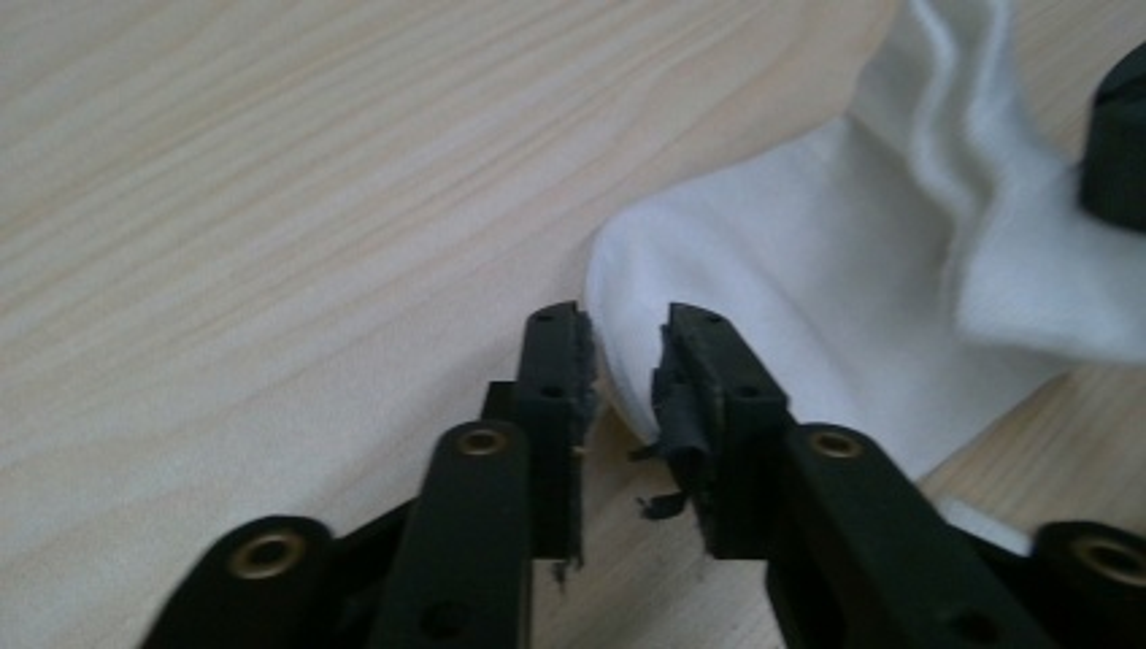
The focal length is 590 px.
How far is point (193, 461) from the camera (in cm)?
11.3
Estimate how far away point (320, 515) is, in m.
0.11
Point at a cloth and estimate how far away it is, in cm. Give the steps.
Position in the image: (904, 263)
Endpoints: (779, 147), (955, 448)
Apparent span = sqrt((955 - 779)^2 + (448 - 147)^2) = 349 px
True span ≈ 8.1 cm
Distance = focal length * true span / apparent span = 590 * 8.1 / 349 = 13.7 cm
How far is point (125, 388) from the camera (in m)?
0.12
